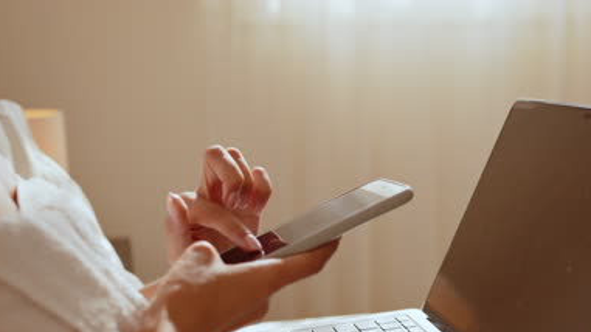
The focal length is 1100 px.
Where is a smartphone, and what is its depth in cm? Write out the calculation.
Pixel: (326, 221)
Edge pixels: (227, 262), (408, 186)
Size in pixels = √((408 - 227)² + (262 - 186)²) = 196 px
Physical size ≈ 13.8 cm
Distance = focal length × physical size / size in pixels = 1100 × 13.8 / 196 = 77.4 cm
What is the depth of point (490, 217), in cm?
88.5
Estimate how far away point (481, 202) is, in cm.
90.8
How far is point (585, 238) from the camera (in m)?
0.769
